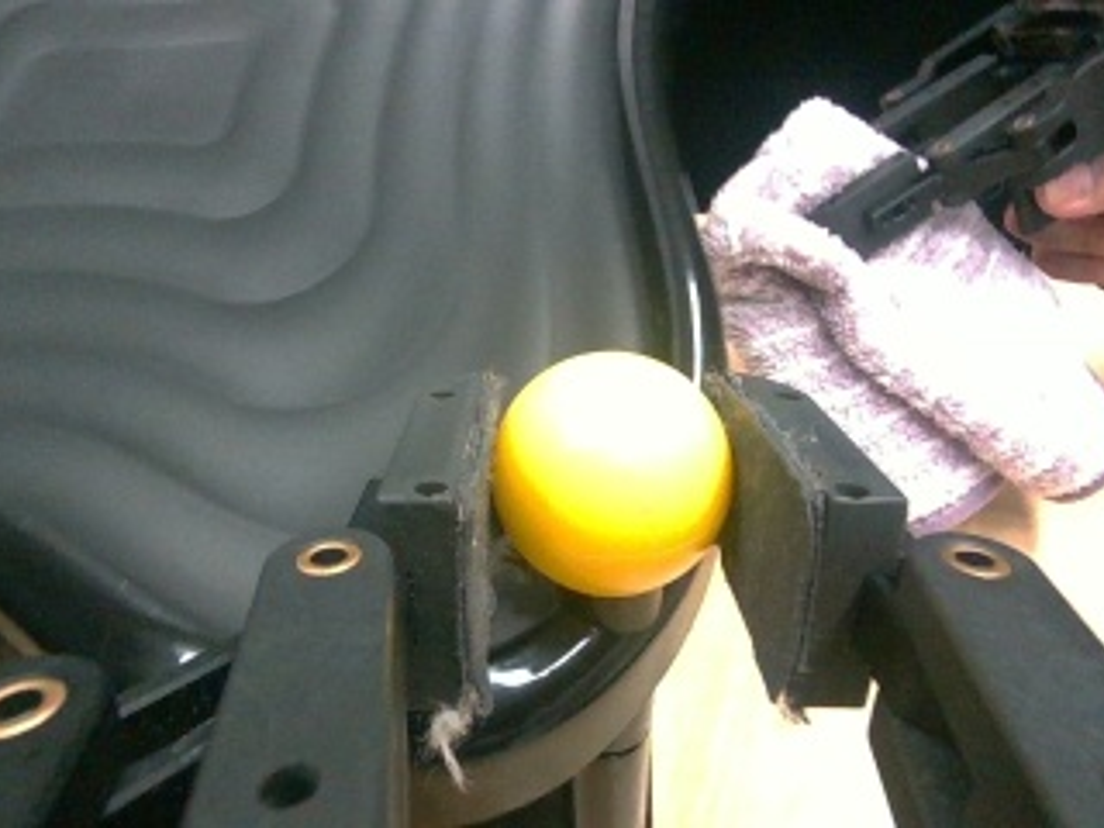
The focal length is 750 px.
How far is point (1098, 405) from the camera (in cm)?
23.9
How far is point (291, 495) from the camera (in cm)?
14.1
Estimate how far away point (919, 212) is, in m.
0.24
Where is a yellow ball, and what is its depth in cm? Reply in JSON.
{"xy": [608, 470], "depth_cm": 8.9}
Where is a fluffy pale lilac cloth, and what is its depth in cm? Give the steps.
Pixel: (912, 346)
Opposite edges: (734, 177), (1082, 492)
Apparent size = √((1082 − 734)² + (492 − 177)²) = 469 px
Actual size ≈ 15.0 cm
Depth = focal length × actual size ÷ apparent size = 750 × 15.0 ÷ 469 = 24.0 cm
